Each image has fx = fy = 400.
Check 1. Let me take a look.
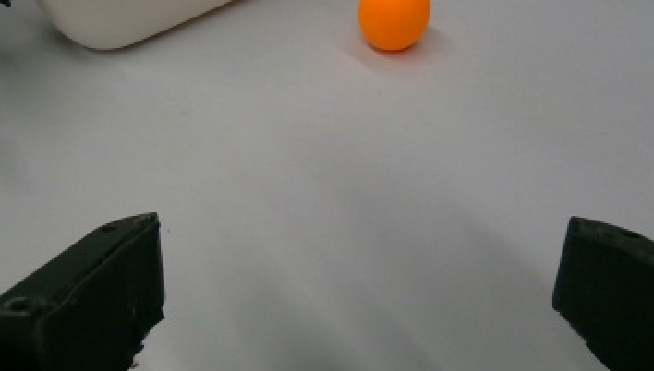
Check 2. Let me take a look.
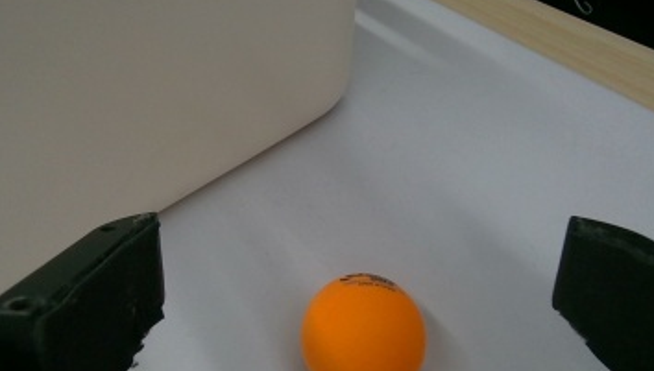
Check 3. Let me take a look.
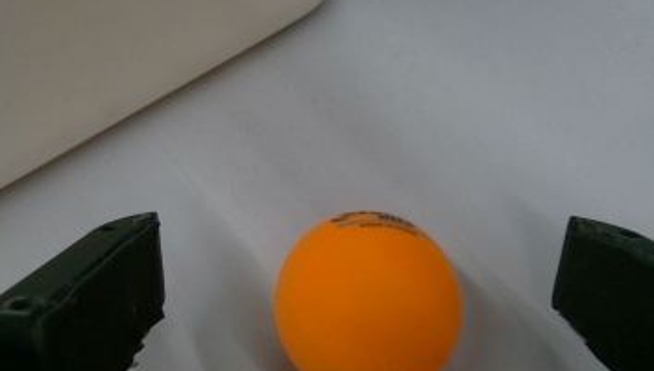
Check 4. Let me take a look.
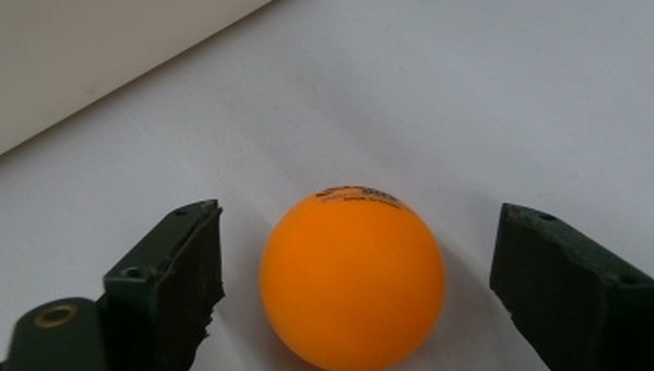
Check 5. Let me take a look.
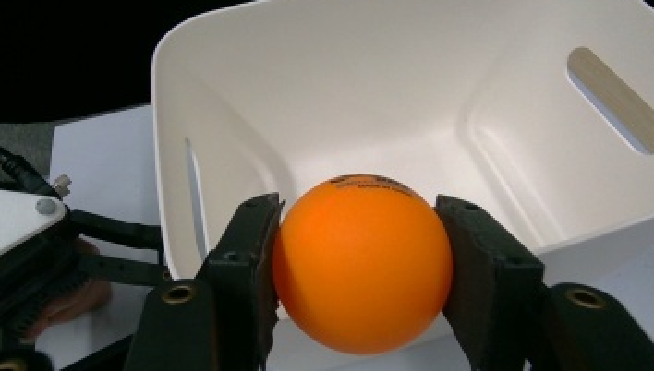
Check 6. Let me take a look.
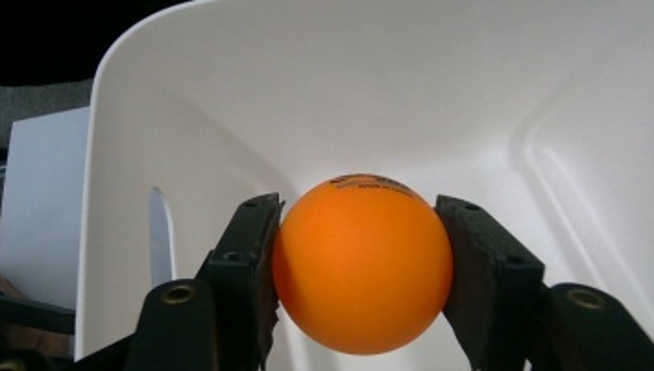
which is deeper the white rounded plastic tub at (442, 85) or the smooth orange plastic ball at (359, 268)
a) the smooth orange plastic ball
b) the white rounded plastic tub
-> b
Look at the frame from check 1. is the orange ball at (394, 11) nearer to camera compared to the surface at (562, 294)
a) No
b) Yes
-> a
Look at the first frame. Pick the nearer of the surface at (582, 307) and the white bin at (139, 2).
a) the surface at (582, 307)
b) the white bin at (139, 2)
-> a
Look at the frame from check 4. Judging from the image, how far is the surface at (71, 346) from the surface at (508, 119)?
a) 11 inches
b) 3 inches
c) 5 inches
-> c
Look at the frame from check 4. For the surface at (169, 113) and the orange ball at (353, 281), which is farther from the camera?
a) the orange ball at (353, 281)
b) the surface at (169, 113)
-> b
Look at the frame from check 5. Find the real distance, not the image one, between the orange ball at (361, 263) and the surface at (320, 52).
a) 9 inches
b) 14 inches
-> a
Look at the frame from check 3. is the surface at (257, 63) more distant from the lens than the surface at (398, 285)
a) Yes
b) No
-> a
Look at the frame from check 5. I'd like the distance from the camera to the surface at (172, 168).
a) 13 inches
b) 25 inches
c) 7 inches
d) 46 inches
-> c
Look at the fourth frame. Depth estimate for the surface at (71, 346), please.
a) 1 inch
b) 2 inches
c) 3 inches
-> b
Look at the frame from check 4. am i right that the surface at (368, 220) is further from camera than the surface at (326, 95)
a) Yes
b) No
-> b
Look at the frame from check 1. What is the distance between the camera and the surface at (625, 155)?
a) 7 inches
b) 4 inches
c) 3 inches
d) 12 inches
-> a
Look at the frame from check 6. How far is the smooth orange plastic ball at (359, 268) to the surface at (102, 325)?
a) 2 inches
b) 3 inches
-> b
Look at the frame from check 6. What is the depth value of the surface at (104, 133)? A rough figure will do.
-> 5 inches
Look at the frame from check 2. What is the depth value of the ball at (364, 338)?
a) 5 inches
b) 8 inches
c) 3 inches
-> a
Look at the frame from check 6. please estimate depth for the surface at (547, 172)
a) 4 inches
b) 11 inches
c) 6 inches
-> b
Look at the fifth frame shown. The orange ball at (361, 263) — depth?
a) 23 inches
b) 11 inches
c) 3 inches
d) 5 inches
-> c
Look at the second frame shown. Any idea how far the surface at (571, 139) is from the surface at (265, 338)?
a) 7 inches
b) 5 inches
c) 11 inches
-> a
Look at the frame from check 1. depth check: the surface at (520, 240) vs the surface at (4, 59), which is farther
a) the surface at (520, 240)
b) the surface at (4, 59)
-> b
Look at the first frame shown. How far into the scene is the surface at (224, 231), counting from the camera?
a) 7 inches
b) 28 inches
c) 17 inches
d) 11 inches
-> a
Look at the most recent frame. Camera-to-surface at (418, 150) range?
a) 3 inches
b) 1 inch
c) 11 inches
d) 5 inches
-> c
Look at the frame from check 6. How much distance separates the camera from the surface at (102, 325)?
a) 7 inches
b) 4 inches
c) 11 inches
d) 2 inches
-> b
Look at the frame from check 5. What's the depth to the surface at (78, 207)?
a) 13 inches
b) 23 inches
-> a
